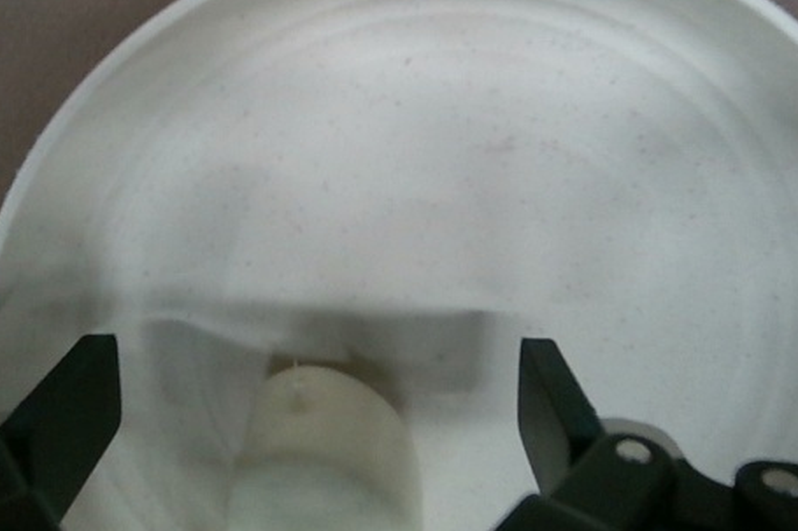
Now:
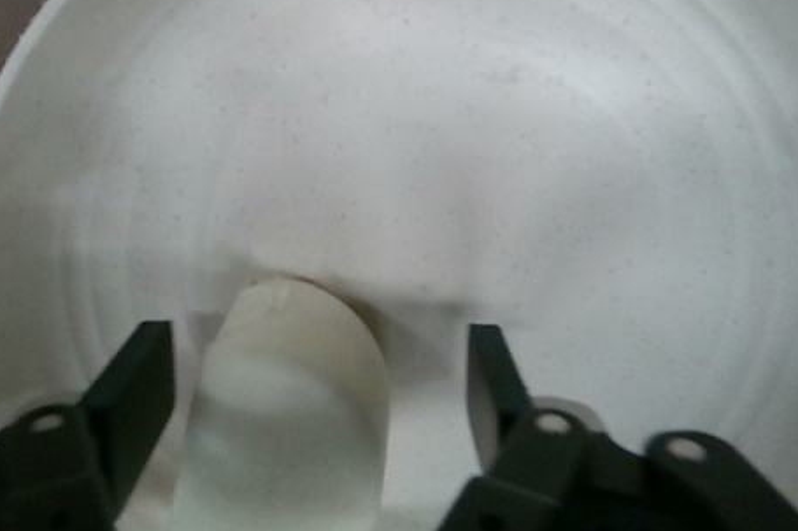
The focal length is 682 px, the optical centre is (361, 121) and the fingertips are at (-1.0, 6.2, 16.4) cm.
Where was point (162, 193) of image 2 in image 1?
[172, 293]
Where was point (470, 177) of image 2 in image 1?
[477, 247]
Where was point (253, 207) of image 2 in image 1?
[264, 299]
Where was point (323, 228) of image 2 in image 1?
[335, 310]
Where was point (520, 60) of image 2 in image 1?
[513, 129]
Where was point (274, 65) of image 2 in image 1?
[271, 158]
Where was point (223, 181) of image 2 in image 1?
[232, 276]
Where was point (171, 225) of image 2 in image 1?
[183, 322]
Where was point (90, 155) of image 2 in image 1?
[96, 266]
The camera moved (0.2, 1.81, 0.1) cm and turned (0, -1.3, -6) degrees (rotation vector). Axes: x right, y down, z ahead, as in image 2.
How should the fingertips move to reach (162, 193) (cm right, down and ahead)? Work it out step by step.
Same point in image 1: (172, 293)
Lens distortion: small
With the camera's turn undone = (172, 293) rotated by (0, 1.3, 6) degrees = (172, 272)
Disparity in y = 272 − 193 = 79 px
Pixels from centre = 272 − 121 = 151 px
Depth = (focal length × move down − pixels from centre × move ahead) / disparity = (682 × 1.81 − 151 × 0.1) / 79 = (1234.42 − 15.1) / 79 = 1219.32 / 79 = 15.4 cm
Right of the camera = (x − centre x) × depth / focal length = (162 − 361) × 15.4 / 682 = -4.5 cm
Down from the camera = (y − centre y) × depth / focal length = (193 − 121) × 15.4 / 682 = 1.6 cm
Offset = (right, down, depth) − fingertips = (-4.5, 1.6, 15.4) − (-1.0, 6.2, 16.4) = (-3.5, -4.6, -1.0) cm
If I closed now, would that point be between the fingertips? no
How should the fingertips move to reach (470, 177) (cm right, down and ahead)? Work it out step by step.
Same point in image 1: (477, 247)
Lens distortion: small
With the camera's turn undone = (477, 247) rotated by (0, 1.3, 6) degrees = (479, 260)
Disparity in y = 260 − 177 = 83 px
Pixels from centre = 260 − 121 = 139 px
Depth = (focal length × move down − pixels from centre × move ahead) / disparity = (682 × 1.81 − 139 × 0.1) / 83 = (1234.42 − 13.9) / 83 = 1220.52 / 83 = 14.7 cm
Right of the camera = (x − centre x) × depth / focal length = (470 − 361) × 14.7 / 682 = 2.3 cm
Down from the camera = (y − centre y) × depth / focal length = (177 − 121) × 14.7 / 682 = 1.2 cm
Offset = (right, down, depth) − fingertips = (2.3, 1.2, 14.7) − (-1.0, 6.2, 16.4) = (3.3, -5.0, -1.7) cm
If I closed now, would that point be between the fingertips? no
